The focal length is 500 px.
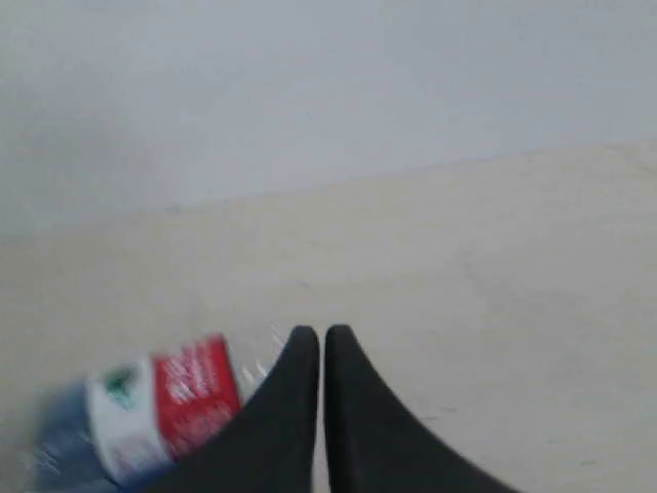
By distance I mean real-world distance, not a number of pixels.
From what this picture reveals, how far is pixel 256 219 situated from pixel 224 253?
79 millimetres

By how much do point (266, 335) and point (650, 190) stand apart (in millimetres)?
455

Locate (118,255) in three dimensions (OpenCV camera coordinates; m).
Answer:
(-0.245, 0.034, 0.597)

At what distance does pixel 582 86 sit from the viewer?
2.120ft

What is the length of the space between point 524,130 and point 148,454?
581mm

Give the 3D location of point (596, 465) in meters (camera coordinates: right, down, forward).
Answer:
(0.158, 0.140, 0.299)

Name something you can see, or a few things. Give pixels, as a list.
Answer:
- water bottle [154,412]

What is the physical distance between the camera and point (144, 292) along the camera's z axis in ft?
1.720

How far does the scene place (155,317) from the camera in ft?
1.591

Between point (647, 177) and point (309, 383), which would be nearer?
point (309, 383)

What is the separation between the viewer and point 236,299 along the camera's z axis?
492 millimetres

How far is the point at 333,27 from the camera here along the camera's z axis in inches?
23.66

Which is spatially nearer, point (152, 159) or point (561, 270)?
point (561, 270)

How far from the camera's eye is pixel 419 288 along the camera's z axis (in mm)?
468

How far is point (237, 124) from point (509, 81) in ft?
1.149

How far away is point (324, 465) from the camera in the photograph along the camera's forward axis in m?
0.103

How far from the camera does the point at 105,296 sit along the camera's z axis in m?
0.528

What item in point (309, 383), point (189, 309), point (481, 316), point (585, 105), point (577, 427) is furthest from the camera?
point (585, 105)
